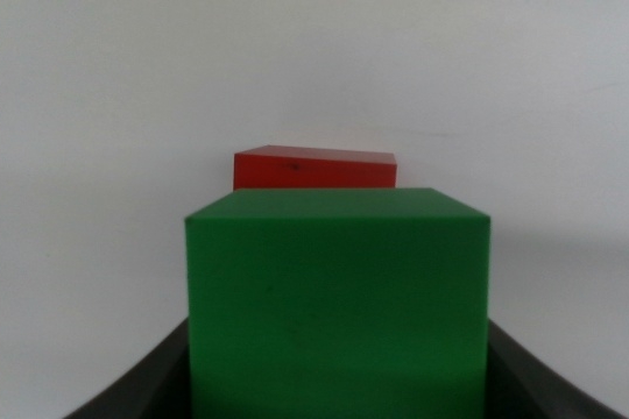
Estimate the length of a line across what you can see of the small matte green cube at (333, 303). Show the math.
True span ≈ 5.3 cm
Opposite edges: (189, 303), (487, 303)
Apparent span = 487 - 189 = 298 px
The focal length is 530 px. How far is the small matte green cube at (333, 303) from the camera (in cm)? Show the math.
Distance from the camera = focal length · true span / apparent span = 530 · 5.3 / 298 = 9.4 cm
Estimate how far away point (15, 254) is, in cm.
22.8
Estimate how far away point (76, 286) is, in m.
0.229
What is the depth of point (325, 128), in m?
0.207
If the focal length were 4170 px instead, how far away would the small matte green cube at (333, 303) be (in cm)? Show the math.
Distance from the camera = focal length · true span / apparent span = 4170 · 5.3 / 298 = 74.2 cm
